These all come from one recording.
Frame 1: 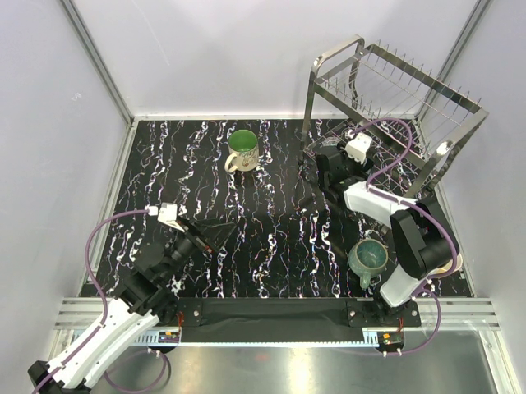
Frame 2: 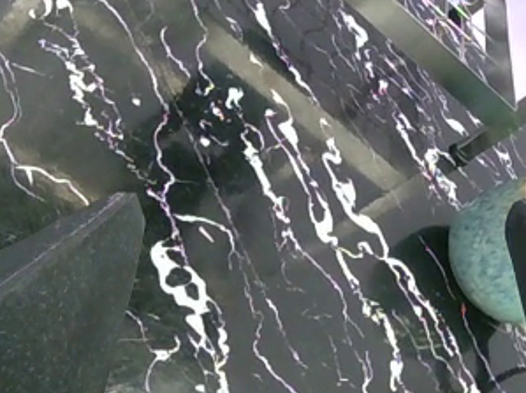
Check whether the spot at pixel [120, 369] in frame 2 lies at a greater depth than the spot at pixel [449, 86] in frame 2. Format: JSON {"result": false}
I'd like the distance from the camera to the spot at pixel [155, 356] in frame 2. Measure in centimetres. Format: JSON {"result_cm": 34.3}
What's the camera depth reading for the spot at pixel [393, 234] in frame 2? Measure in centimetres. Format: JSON {"result_cm": 51.1}
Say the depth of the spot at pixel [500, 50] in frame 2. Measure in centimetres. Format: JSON {"result_cm": 65.6}
